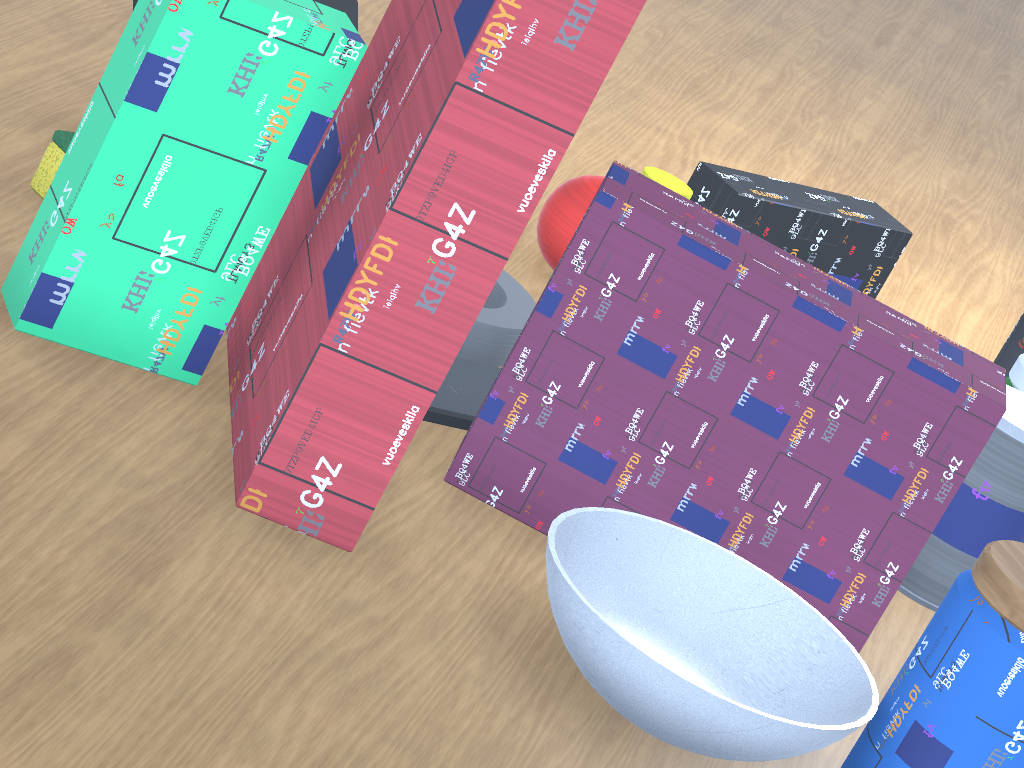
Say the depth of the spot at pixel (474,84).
1.32 m

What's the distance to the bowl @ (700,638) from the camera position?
1.47 m

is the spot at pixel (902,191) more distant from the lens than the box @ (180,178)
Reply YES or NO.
YES

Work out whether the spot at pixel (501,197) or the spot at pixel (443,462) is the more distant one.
the spot at pixel (443,462)

